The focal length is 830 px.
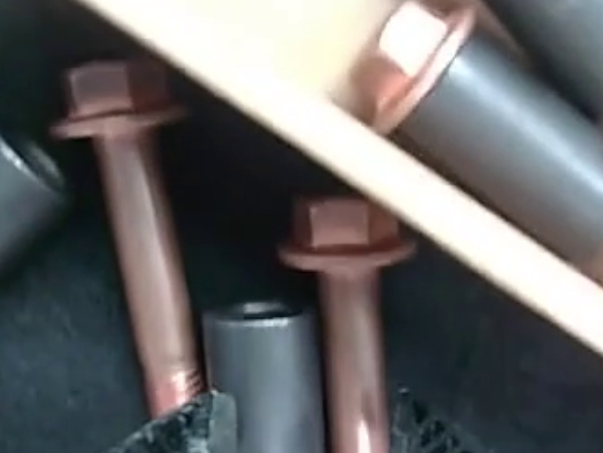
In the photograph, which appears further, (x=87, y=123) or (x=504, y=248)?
(x=87, y=123)

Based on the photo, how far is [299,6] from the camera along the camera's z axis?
0.461 ft

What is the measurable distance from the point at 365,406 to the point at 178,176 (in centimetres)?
5.1

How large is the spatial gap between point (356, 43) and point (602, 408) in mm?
75

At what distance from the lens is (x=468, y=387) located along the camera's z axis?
146mm

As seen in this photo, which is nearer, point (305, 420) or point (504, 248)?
point (504, 248)

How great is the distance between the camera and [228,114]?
14.4cm

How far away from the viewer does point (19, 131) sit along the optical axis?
0.141 m

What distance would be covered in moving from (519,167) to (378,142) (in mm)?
40

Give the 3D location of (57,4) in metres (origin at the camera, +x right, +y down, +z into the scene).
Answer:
(-0.041, -0.037, 0.140)

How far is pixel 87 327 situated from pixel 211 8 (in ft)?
0.193

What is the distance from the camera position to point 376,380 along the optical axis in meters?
0.131

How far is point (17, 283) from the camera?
0.146 m

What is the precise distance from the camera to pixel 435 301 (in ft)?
0.473

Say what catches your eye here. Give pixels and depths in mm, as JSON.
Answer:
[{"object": "copper hex-head bolt", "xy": [358, 413], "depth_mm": 130}, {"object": "dark grey cylindrical sleeve", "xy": [266, 422], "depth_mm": 119}]

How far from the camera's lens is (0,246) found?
0.447ft

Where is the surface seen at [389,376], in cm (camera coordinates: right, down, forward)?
(1.5, 2.6, 14.5)
